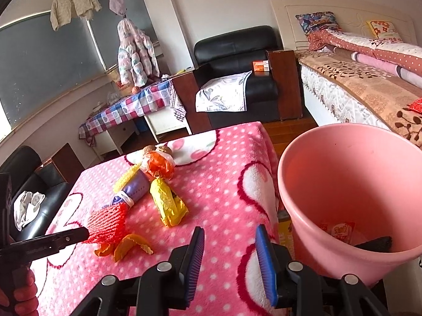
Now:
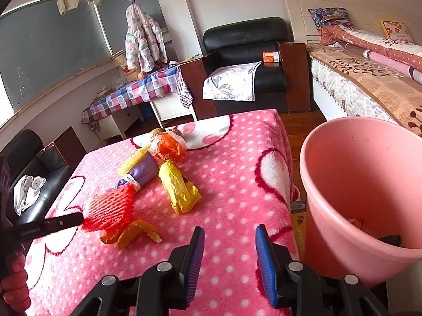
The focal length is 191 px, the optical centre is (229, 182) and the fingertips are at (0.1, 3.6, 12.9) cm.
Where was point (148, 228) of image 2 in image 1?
[140, 241]
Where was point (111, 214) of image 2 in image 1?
[107, 229]
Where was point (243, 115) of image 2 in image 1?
[229, 130]
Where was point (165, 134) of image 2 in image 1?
[154, 152]
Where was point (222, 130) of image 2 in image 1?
[209, 145]
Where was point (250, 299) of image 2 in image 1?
[231, 304]
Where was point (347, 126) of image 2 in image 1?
[329, 133]
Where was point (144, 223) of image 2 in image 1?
[137, 236]
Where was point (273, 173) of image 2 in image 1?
[254, 186]
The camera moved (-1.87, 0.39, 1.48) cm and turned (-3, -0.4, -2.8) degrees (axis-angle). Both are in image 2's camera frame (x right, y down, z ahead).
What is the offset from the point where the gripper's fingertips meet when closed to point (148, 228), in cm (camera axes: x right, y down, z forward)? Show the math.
Same point in image 1: (140, 241)
Lens distortion: too large to triangulate
Depth by eye ≈ 19.3 cm
Right of the camera ≈ -9.0 cm
Down from the camera ≈ 5.1 cm
Offset = (right, down, depth) − fingertips = (-9.0, 5.1, 19.3) − (0.1, 3.6, 12.9) = (-9.1, 1.5, 6.4) cm
Between the fingers? no
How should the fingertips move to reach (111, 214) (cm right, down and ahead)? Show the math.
Same point in image 1: (107, 229)
Lens distortion: too large to triangulate
Depth by eye ≈ 19.6 cm
Right of the camera ≈ -14.2 cm
Down from the camera ≈ 3.9 cm
Offset = (right, down, depth) − fingertips = (-14.2, 3.9, 19.6) − (0.1, 3.6, 12.9) = (-14.3, 0.3, 6.7) cm
Between the fingers? no
